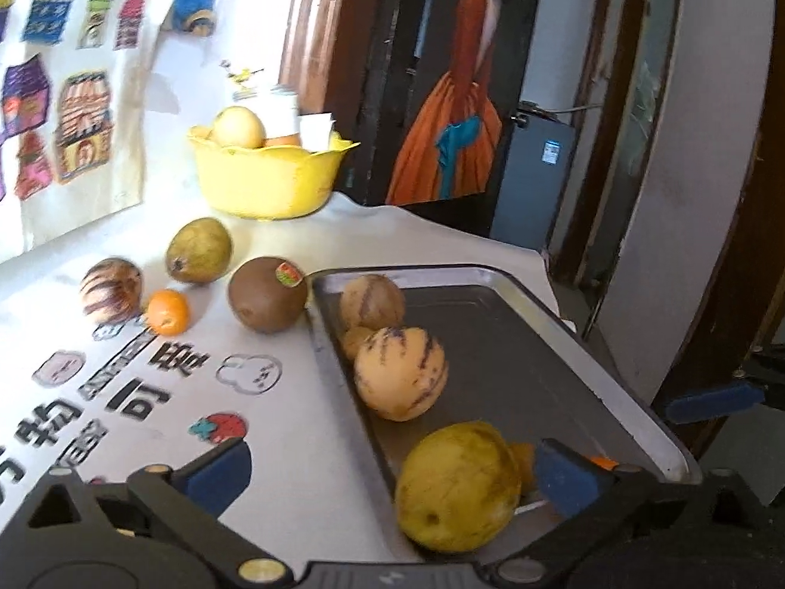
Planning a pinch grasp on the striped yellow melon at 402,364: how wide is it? About 51 mm
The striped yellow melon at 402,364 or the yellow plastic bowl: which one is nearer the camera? The striped yellow melon
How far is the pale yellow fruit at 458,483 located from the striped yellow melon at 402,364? About 86 mm
